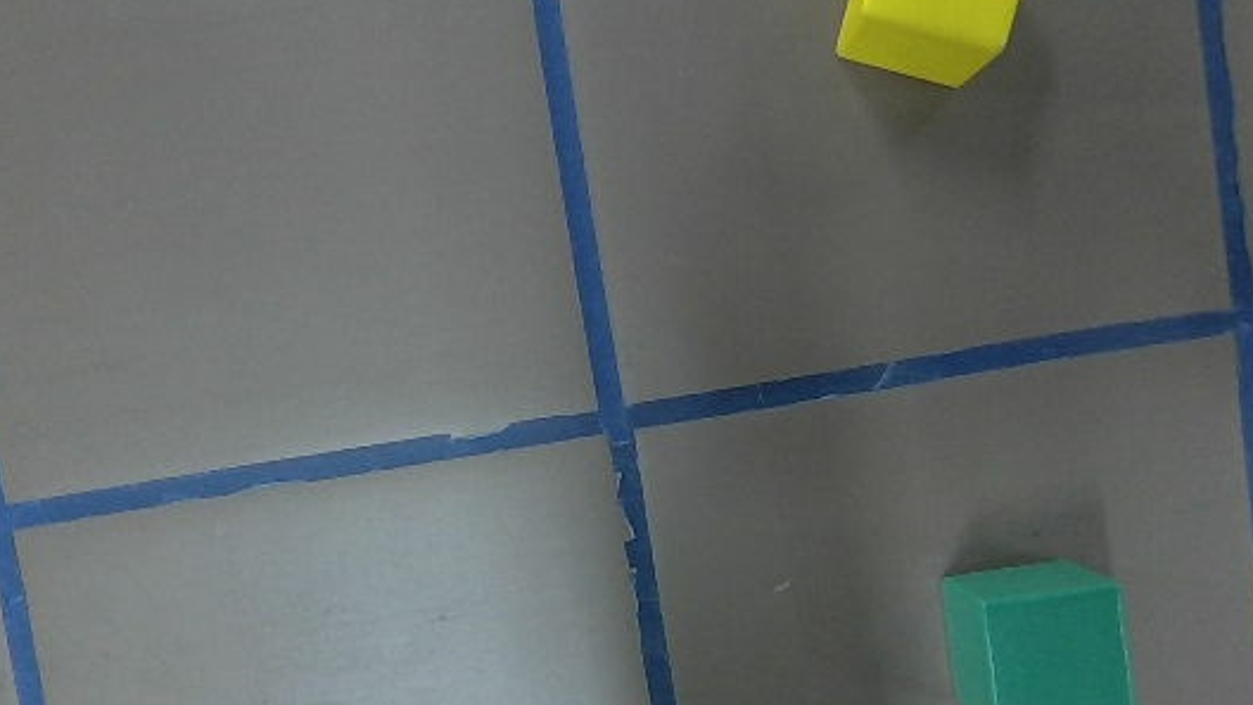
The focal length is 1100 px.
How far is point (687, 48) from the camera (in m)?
0.40
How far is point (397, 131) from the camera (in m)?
0.41
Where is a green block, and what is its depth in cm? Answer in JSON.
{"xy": [1040, 663], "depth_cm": 36.9}
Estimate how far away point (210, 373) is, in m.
0.41
